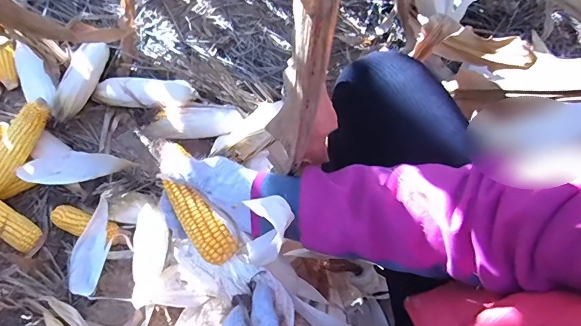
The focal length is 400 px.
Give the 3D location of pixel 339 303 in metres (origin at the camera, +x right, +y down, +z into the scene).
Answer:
(0.079, 0.229, 0.657)

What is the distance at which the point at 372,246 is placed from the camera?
39.9 centimetres

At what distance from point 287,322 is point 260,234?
0.10m

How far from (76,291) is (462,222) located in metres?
0.70

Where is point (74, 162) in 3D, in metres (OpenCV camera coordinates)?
(-0.439, -0.001, 0.788)

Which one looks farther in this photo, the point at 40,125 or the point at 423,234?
the point at 40,125

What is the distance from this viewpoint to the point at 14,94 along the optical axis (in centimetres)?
84.8

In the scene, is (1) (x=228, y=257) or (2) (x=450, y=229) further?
(1) (x=228, y=257)

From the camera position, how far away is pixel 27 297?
672mm

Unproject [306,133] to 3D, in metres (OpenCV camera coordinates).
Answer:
(0.013, -0.025, 0.342)

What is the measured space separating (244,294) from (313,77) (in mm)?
254

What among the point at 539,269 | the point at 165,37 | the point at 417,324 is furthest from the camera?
the point at 165,37

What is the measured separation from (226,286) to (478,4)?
2.723ft

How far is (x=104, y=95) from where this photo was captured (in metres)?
0.83

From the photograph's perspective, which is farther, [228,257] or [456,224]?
[228,257]

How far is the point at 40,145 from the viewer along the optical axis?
2.600 ft

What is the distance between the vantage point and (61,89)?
2.612 ft

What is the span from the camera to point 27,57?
2.742 feet

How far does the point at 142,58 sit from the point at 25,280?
49.9 centimetres

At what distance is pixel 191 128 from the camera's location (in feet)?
2.73

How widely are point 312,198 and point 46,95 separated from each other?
691 millimetres

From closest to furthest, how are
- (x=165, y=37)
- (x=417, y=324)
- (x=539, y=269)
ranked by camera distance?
(x=539, y=269)
(x=417, y=324)
(x=165, y=37)

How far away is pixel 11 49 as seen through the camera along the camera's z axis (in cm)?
85.0
